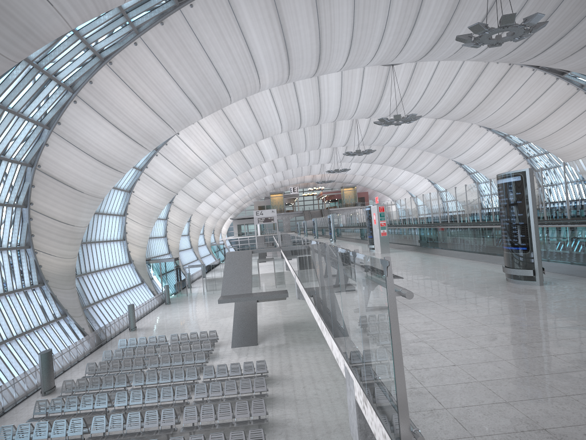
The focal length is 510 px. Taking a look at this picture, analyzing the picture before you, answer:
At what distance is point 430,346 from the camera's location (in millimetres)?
4958

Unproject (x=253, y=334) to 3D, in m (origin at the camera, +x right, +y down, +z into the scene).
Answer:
(-2.25, 6.49, 28.72)

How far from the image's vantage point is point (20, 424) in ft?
51.9

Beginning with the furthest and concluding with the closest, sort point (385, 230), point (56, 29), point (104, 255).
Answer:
point (104, 255)
point (385, 230)
point (56, 29)

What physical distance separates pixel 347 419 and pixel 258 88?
23.0 meters

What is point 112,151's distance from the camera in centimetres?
2940

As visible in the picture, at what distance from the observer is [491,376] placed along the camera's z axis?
3.90 m

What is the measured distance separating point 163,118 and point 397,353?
2919 cm

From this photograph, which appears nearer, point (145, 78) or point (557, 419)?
point (557, 419)

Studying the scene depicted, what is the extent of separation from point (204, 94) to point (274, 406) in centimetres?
1899

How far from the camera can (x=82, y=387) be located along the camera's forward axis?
20903mm

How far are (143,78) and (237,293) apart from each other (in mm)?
12415

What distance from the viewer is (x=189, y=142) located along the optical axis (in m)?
45.2

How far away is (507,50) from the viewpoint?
33465mm

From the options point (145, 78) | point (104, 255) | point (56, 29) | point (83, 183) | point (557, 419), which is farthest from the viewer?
point (104, 255)

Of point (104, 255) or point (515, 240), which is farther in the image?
point (104, 255)

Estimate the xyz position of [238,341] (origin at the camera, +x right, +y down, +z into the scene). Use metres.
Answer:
(-3.00, 6.72, 28.19)

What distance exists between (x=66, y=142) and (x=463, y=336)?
26394mm

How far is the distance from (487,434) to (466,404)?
0.48 metres

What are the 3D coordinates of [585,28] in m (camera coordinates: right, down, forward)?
(17.42, -11.38, 30.26)

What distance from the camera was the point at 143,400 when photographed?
18.8 metres

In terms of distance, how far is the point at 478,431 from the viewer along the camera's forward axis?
9.68ft

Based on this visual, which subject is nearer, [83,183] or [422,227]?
[422,227]
